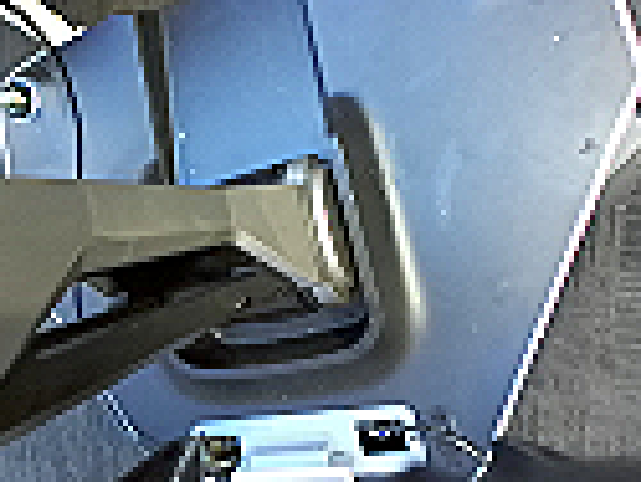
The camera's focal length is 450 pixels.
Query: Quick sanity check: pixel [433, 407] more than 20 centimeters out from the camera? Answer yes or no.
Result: yes
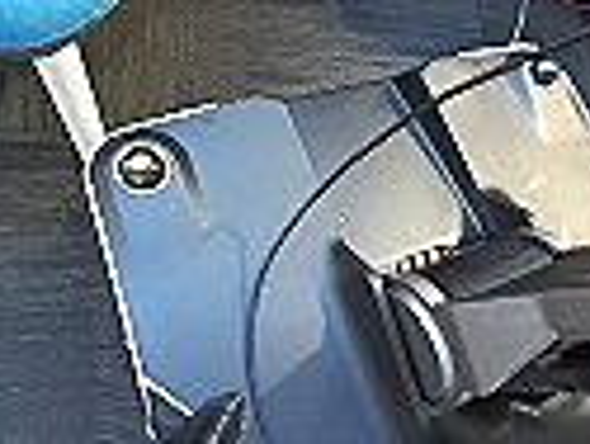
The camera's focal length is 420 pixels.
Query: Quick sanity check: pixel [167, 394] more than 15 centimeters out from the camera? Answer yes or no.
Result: yes
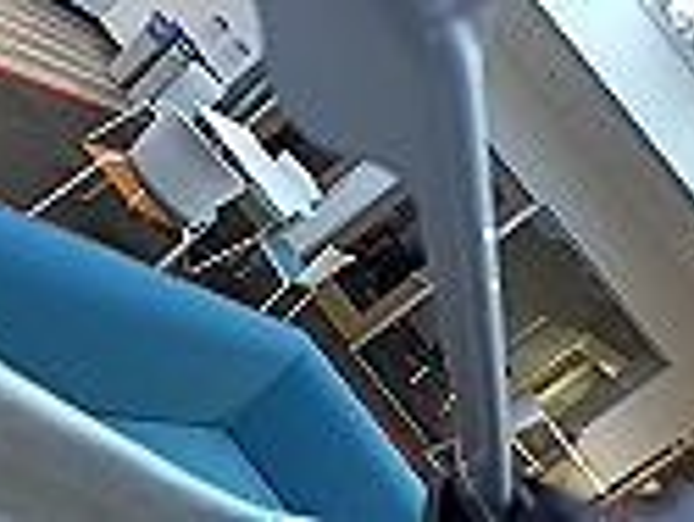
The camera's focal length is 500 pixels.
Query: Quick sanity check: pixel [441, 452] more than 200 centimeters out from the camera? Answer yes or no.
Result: yes
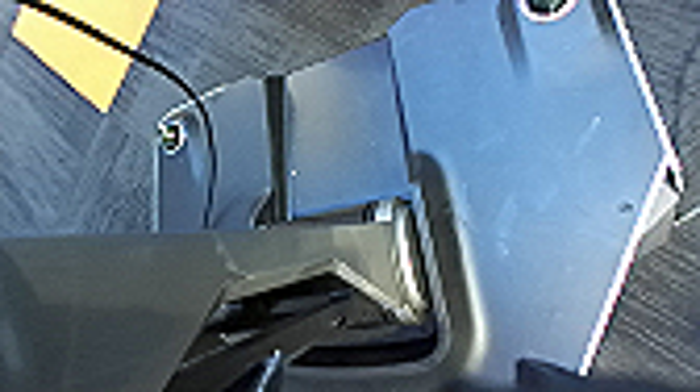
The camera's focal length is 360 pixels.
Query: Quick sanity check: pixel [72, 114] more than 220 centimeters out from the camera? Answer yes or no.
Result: no
